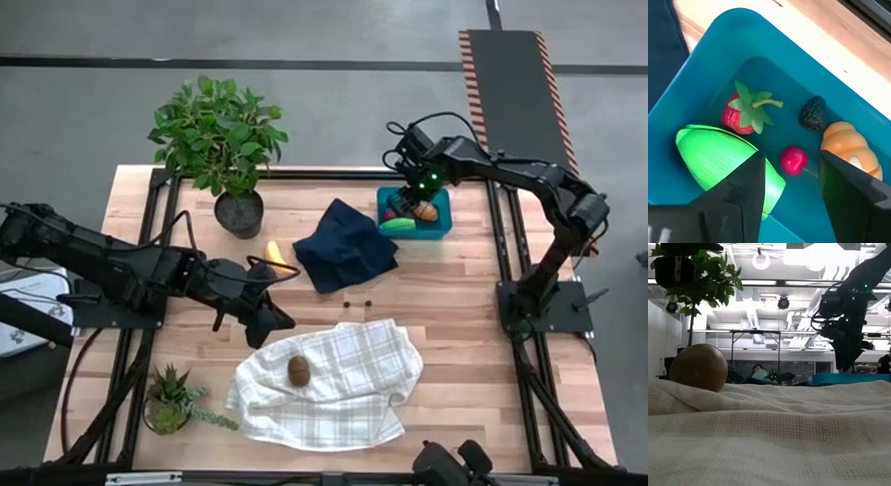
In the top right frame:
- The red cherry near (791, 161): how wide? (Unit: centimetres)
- approximately 2 centimetres
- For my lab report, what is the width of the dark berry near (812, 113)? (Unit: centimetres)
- approximately 2 centimetres
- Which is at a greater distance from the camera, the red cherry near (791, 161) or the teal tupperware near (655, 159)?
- the red cherry
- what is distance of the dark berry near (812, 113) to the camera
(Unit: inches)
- approximately 7 inches
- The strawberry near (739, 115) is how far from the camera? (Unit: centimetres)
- approximately 16 centimetres
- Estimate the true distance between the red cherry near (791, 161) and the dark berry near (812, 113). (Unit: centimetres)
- approximately 4 centimetres
